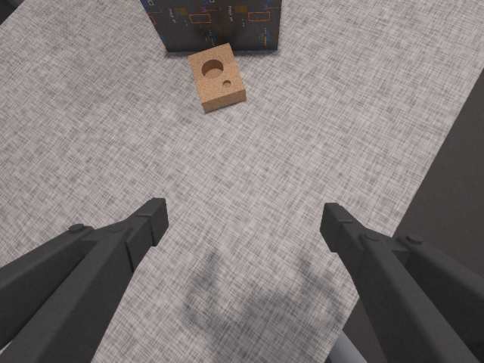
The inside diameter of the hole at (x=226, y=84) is 1 cm.
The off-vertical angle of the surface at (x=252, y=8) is 0 degrees.
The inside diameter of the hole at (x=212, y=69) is 3 cm.
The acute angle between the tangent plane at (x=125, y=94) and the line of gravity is 90 degrees.
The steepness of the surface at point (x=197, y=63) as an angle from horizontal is 0 degrees.
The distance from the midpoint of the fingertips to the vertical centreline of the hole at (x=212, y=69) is 19 cm.
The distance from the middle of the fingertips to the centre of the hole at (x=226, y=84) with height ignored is 16 cm.
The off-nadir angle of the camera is 13 degrees.
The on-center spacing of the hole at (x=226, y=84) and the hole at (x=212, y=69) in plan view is 3 cm.
